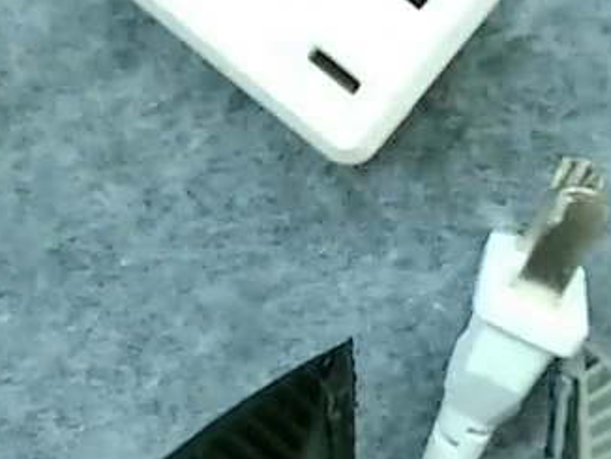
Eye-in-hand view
Q: So how far away from us is the surface at column 177, row 165 in this picture? [millimeters] No need to be exact.
A: 125mm
Q: Say the depth of the surface at column 328, row 388. [millimeters] No need to be exact.
A: 116mm
Q: The surface at column 428, row 326 — depth? [millimeters] No need to be exact.
A: 127mm
Q: What's the depth of the surface at column 493, row 446 in this frame? [millimeters] No need to be exact.
A: 131mm
